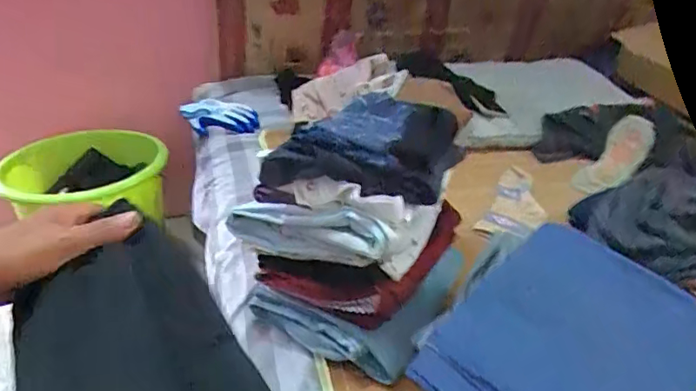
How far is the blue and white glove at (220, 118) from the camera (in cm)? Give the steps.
Opposite edges: (182, 117), (258, 113)
Real size ≈ 17.1 cm
Size in the image = sqrt((258 - 182)^2 + (117 - 113)^2) = 76 px
Focal length ≈ 520 px
Depth = focal length * real size / size in the image = 520 * 17.1 / 76 = 117.0 cm
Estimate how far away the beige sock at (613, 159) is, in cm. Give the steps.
Opposite edges: (647, 119), (587, 194)
Real size ≈ 19.9 cm
Size in the image = sqrt((647 - 587)^2 + (194 - 119)^2) = 96 px
Depth = focal length * real size / size in the image = 520 * 19.9 / 96 = 107.8 cm
